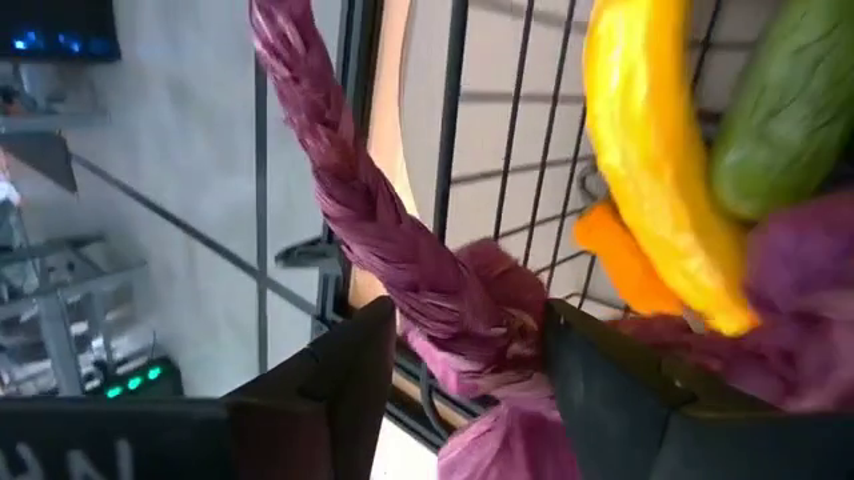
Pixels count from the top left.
<question>Which way, left or right in the camera's view, would the cucumber located at 787,107 move if kicked on the side turned toward the purple braided stem located at 467,314?</question>
<answer>right</answer>
<question>After turning the image 90 degrees counterclockwise, is the banana located at 654,175 above or below the cucumber located at 787,107?</question>
<answer>below</answer>
<question>Would a camera move just long enough to touch the banana located at 654,175 be too short to touch the purple braided stem located at 467,314?</question>
<answer>no</answer>
